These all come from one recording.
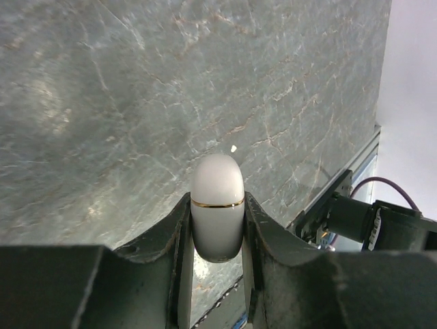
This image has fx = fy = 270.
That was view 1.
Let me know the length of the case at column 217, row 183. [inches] 1.8 inches end to end.
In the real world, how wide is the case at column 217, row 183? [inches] I'd put it at 0.8 inches.
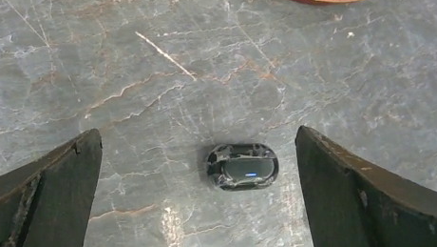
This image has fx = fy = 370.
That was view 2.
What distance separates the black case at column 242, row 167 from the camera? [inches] Somewhere near 12.2 inches.
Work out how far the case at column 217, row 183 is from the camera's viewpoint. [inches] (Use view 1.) Its depth is about 4.1 inches.
